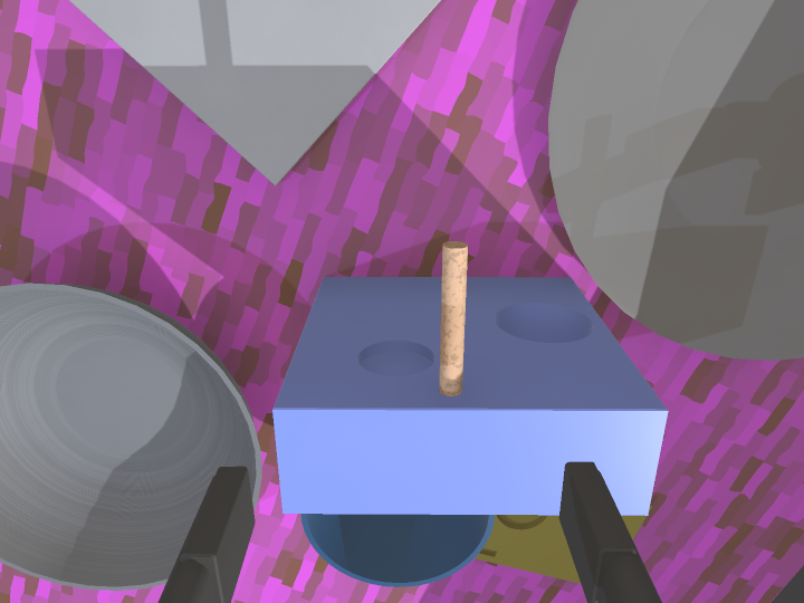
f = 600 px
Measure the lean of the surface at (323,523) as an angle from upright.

~8 deg.

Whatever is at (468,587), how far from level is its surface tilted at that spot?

~0 deg.

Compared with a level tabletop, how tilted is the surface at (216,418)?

~35 deg.

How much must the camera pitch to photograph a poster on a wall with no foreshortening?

~68 deg.

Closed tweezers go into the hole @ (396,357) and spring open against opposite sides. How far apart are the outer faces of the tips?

~3.1 cm.

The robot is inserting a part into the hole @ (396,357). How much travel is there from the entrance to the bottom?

~0.5 cm.

